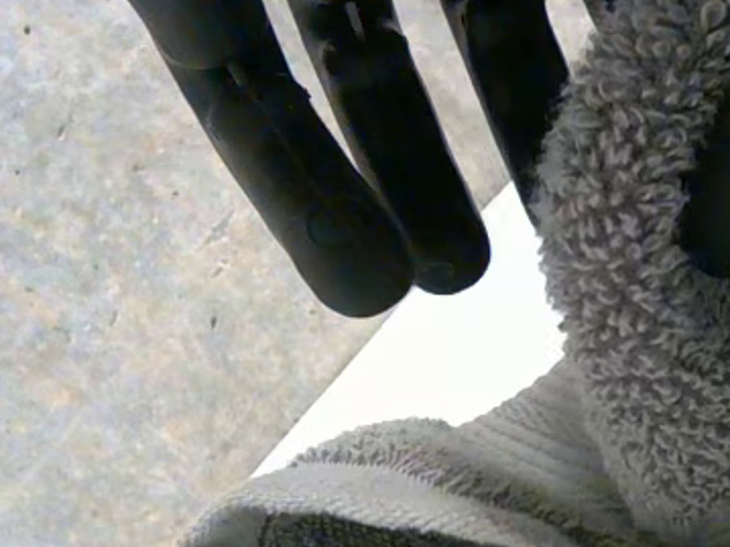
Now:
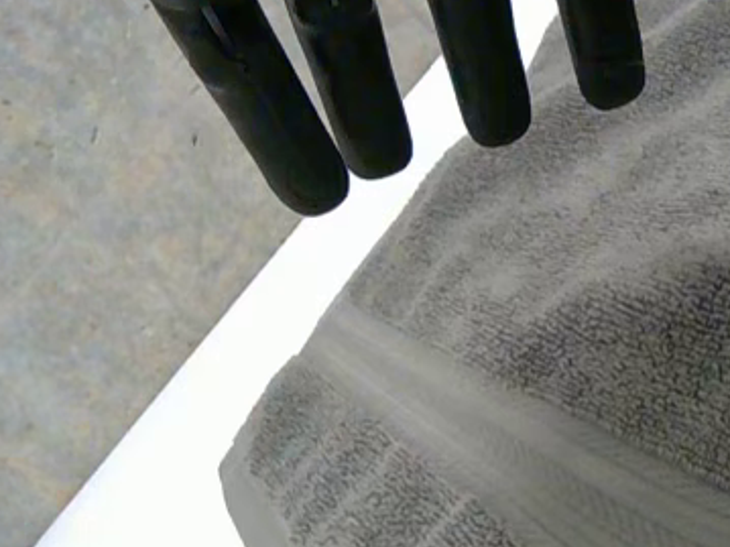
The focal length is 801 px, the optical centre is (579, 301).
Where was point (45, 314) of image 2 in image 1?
[48, 500]
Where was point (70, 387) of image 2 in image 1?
out of view
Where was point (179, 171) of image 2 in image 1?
[196, 353]
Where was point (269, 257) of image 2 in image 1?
[282, 436]
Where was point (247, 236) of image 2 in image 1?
[260, 417]
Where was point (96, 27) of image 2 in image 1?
[124, 214]
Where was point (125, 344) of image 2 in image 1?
[127, 530]
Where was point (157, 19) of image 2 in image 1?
[184, 204]
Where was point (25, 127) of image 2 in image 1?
[45, 313]
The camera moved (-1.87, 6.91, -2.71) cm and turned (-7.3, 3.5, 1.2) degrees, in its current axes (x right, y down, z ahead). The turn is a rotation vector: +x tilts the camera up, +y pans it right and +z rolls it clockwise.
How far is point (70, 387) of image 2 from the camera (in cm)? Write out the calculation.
Same point in image 1: out of view, so can't triangulate
Depth by eye ≈ 59.0 cm
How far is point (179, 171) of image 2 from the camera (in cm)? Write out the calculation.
Same point in image 1: (196, 353)
Lens distortion: small
Corrected for the turn = (196, 353) rotated by (7.3, -3.5, -1.2) degrees = (134, 260)
Shift in y = 260 - 171 = 89 px
Pixels from centre = 260 - 301 = -41 px
Depth = (focal length × move down - pixels from centre × move ahead) / shift = (801 × 6.91 - (-41) × (-2.71)) / 89 = (5534.91 - 111.11) / 89 = 5423.8 / 89 = 60.9 cm
